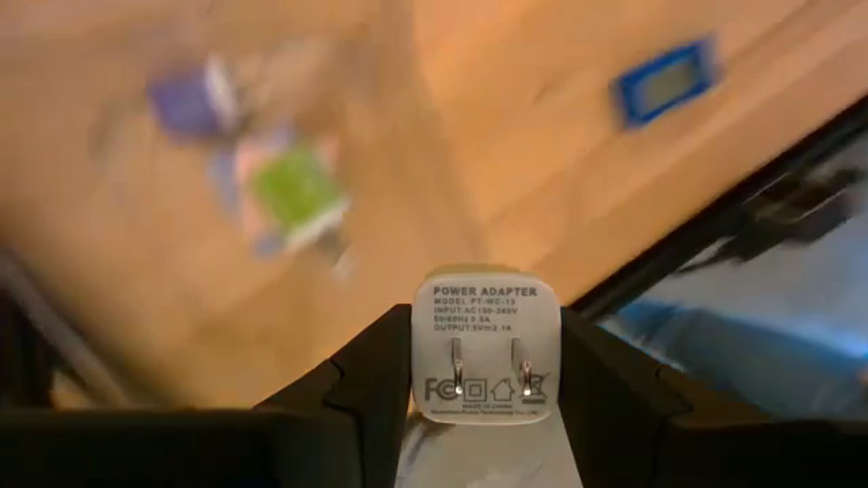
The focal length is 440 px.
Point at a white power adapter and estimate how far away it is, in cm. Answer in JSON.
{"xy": [486, 309], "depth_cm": 9.3}
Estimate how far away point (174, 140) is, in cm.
23.4
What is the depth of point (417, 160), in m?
0.270
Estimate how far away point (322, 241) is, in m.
0.268
